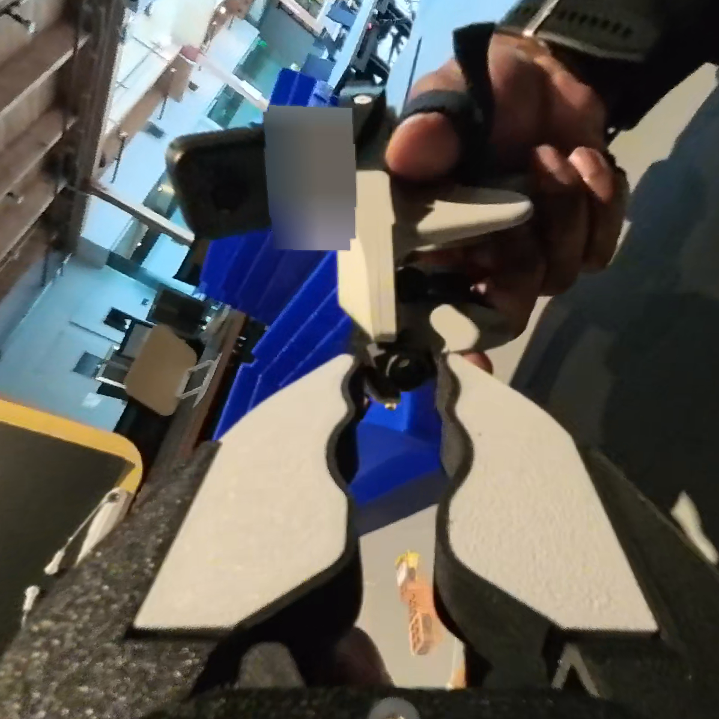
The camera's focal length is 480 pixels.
depth from camera for point (461, 667)
[millimeters] Digits only. Answer: 226
depth from camera for point (427, 433)
[millimeters] Digits only. Answer: 303
depth from camera for point (309, 619)
[millimeters] Digits only. Answer: 67
